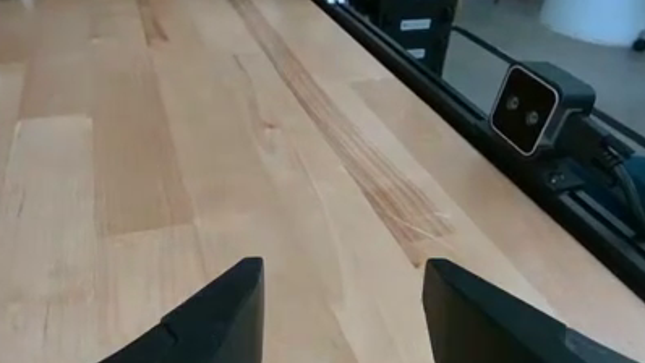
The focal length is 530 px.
### What's the depth to the surface at (281, 203), in cm? Reply in plain English.
Maybe 34.3 centimeters.

### If you measured from the camera, would the surface at (54, 229) or the surface at (127, 115) be closer? Reply in plain English.
It looks like the surface at (54, 229) is nearer.

### the depth at the surface at (517, 344), in cm? Reply in plain English.
7.1 centimeters.

### What's the range from the camera to the surface at (582, 125), in cm? Reply in plain English.
Close to 32.6 centimeters.

### is the surface at (138, 261) further away than 40 centimeters from cam
Return a boolean.
False

### I want to know how far the surface at (127, 115) is from the surface at (281, 203). Measure in cm. Reply in plain English.
Best guess: 16.2 centimeters.

### Can you tell how far the surface at (512, 83) is from the camera, in cm? Reply in plain English.
Roughly 35.9 centimeters.

